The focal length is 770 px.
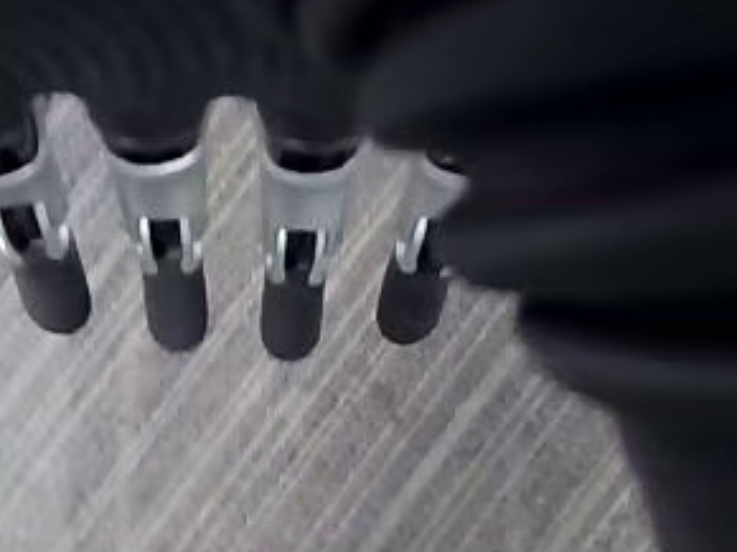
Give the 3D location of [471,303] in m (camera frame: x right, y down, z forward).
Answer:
(0.074, 0.022, 0.567)

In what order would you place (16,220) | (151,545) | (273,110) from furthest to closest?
1. (151,545)
2. (16,220)
3. (273,110)

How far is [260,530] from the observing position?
51.7 cm

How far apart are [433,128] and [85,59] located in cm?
3.8

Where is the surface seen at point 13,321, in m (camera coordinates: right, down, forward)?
(-0.253, 0.031, 0.533)

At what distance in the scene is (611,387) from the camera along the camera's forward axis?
2.94 inches

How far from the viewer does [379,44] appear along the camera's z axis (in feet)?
0.216

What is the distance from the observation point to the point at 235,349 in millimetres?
545

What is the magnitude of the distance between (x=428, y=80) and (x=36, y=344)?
0.528m

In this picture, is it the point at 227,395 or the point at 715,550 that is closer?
the point at 715,550

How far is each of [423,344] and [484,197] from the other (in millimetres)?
491

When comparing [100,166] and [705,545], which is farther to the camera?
[100,166]

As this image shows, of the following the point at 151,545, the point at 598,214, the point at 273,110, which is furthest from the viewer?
the point at 151,545

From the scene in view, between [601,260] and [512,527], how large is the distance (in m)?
0.504

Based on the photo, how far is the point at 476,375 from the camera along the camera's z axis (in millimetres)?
556

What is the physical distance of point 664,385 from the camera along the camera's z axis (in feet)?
0.233

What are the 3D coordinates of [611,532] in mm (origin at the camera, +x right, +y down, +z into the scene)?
(172, 181, 539)

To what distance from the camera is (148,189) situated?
165 mm

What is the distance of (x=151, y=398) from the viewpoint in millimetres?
532

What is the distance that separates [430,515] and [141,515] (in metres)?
0.206

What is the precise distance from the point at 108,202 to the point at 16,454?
193 millimetres

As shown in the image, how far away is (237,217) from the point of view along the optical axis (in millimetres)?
571

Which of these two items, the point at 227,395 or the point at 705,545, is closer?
the point at 705,545
